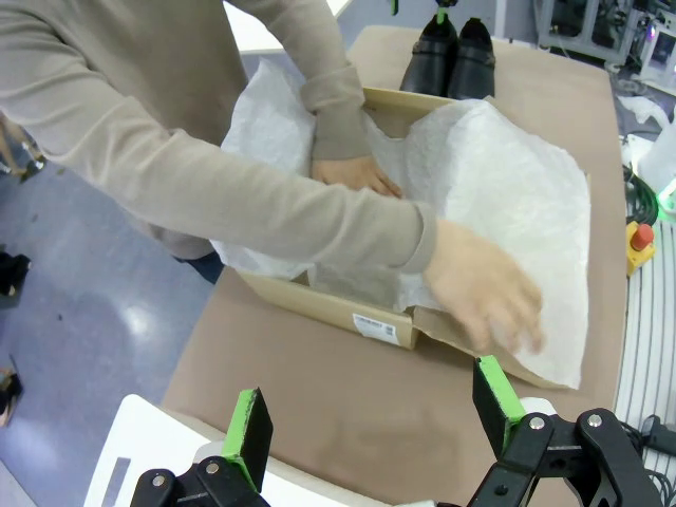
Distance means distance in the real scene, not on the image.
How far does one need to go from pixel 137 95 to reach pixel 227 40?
0.587 feet

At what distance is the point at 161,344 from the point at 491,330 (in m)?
1.482

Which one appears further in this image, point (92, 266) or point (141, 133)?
point (92, 266)

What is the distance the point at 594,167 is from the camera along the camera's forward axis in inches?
21.84

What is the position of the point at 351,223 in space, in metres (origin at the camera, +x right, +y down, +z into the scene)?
(0.004, -0.041, 0.309)

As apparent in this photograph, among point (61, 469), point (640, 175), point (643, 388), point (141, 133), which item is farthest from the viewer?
point (61, 469)

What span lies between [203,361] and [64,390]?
5.069 ft

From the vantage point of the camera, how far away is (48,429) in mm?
1364

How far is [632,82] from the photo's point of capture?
1.937 m

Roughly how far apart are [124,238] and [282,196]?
179.7 cm

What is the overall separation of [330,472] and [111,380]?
1.449 metres

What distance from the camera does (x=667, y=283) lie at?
1.853 ft

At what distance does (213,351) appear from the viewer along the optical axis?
0.513m

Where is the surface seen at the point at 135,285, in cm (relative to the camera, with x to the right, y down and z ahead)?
(-98.6, 5.7, 160.8)

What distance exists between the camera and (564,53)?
2237 millimetres

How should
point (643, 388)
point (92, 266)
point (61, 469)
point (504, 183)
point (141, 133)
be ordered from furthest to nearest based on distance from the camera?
1. point (92, 266)
2. point (61, 469)
3. point (643, 388)
4. point (504, 183)
5. point (141, 133)

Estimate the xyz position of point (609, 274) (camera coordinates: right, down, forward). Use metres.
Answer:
(0.393, 0.001, 0.476)

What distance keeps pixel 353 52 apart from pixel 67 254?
192.2cm

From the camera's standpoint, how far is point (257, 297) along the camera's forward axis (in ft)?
1.766

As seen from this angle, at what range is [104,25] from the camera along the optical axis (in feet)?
0.965

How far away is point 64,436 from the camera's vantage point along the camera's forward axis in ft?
4.399

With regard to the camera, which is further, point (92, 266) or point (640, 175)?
point (92, 266)

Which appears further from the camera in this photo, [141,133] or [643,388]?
[643,388]
